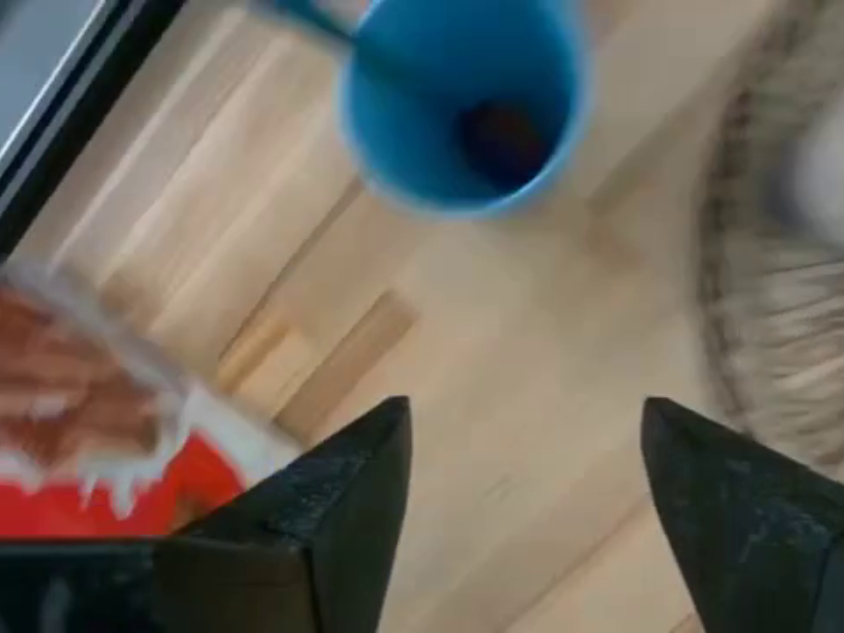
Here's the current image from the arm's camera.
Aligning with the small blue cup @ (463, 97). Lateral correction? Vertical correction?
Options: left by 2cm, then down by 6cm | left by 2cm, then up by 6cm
left by 2cm, then up by 6cm
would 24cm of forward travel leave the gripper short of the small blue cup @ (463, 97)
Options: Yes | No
No
